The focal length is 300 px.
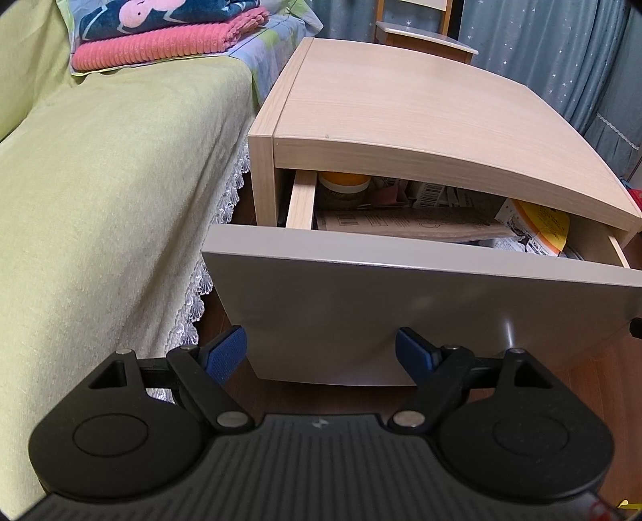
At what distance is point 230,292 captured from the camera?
0.122m

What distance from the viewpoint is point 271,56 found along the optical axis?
2.210ft

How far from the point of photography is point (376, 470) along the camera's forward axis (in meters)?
0.046

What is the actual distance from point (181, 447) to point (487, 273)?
114 mm

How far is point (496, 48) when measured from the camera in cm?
112.4

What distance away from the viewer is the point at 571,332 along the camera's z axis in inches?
5.74

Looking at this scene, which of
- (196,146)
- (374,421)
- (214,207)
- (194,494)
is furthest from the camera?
(214,207)

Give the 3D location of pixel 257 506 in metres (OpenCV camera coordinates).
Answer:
(-0.011, 0.040, 0.038)

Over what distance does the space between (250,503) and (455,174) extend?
8.76 inches

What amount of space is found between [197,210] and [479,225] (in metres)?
0.379

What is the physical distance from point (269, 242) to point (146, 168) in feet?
0.866

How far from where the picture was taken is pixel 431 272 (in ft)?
0.349

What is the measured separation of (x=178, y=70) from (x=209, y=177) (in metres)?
0.224

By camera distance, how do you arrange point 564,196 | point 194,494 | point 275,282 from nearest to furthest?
point 194,494, point 275,282, point 564,196

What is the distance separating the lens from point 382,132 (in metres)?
0.201

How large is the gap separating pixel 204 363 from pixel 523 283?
0.425 feet

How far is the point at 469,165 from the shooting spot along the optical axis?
19.5 centimetres

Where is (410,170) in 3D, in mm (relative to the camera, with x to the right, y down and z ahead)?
(60, -66, 202)

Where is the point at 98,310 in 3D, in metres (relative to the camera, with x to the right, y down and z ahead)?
(-0.200, 0.041, 0.211)

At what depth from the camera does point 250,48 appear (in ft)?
1.870

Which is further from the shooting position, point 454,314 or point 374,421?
point 454,314

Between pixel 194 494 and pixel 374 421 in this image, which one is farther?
pixel 374 421

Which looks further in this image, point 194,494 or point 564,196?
point 564,196
